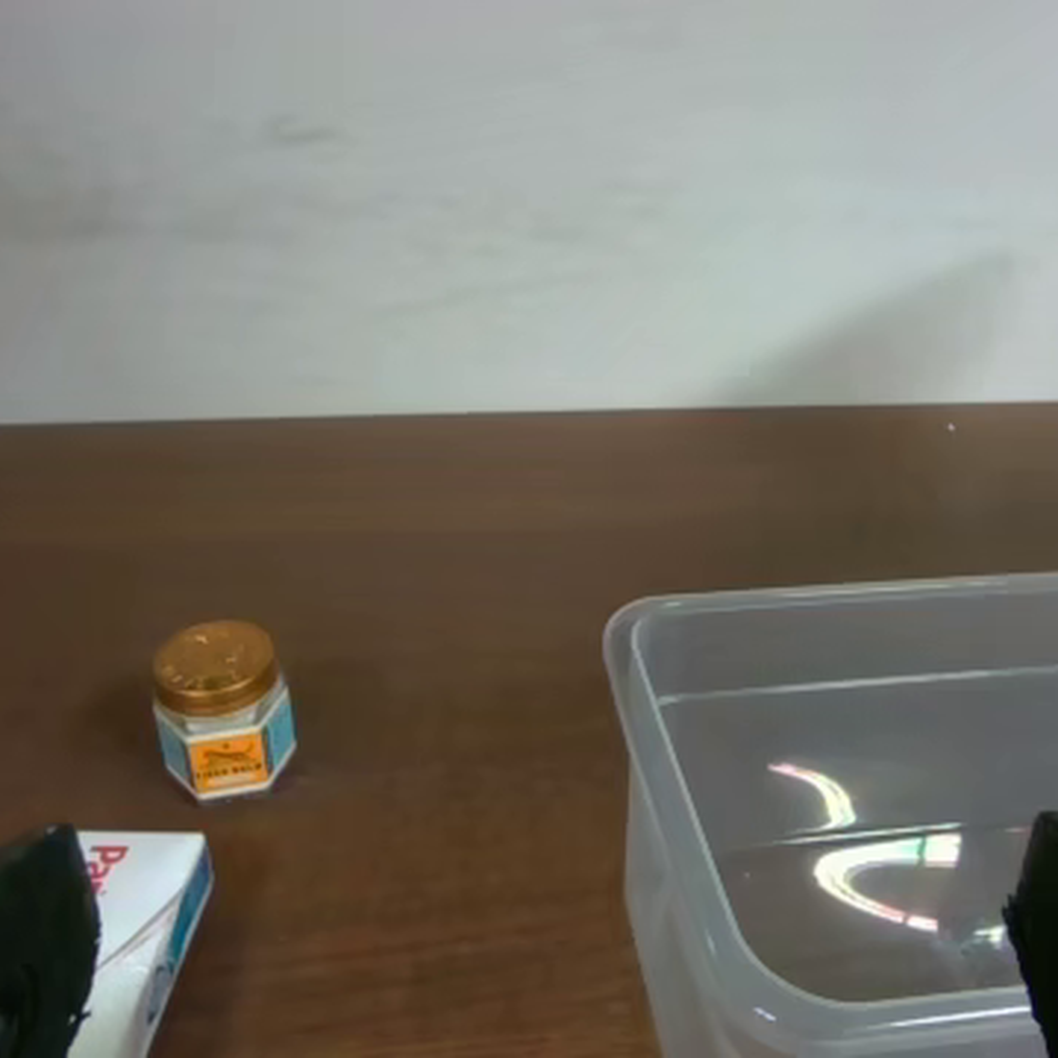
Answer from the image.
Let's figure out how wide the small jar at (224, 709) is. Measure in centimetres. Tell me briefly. To grasp the small jar at (224, 709), the gripper must open about 4.2 centimetres.
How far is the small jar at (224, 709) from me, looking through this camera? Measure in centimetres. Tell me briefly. Looking through the camera, the small jar at (224, 709) is about 30.5 centimetres away.
